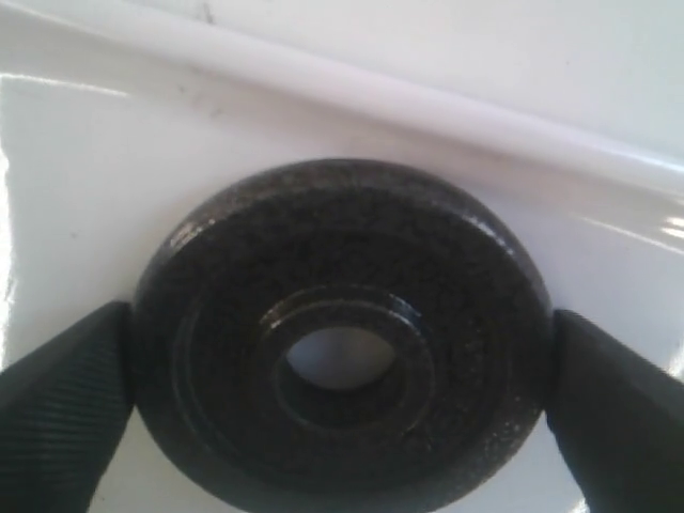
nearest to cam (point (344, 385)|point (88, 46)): point (88, 46)
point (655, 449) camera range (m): 0.08
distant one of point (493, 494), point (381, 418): point (493, 494)
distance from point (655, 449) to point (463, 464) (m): 0.04
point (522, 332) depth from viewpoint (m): 0.10
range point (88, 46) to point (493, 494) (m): 0.14
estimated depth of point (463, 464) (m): 0.11
